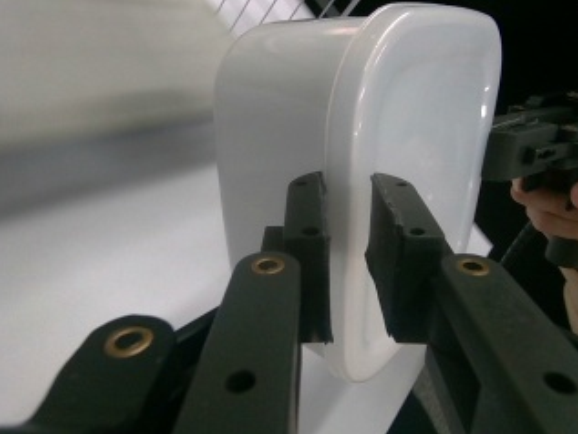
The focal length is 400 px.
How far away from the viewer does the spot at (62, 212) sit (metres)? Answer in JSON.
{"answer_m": 0.254}
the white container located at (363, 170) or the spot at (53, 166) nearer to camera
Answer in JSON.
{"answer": "white container located at (363, 170)"}
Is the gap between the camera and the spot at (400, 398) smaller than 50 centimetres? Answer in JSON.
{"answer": true}
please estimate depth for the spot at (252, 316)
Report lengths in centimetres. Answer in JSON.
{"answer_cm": 6.2}
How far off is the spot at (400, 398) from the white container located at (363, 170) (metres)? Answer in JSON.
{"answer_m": 0.277}
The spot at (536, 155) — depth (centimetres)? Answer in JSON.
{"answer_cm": 17.7}
